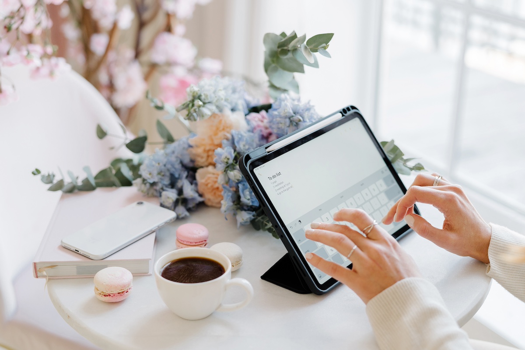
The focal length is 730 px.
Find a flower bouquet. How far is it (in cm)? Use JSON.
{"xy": [219, 139], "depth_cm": 108.7}
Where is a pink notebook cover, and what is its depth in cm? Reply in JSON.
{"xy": [82, 217], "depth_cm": 104.9}
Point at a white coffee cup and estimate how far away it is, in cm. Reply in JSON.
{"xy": [199, 291], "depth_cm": 84.2}
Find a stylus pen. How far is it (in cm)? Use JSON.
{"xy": [304, 132], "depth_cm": 100.5}
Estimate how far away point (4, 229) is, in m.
1.124
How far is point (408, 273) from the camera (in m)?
0.857
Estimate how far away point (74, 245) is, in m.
0.960
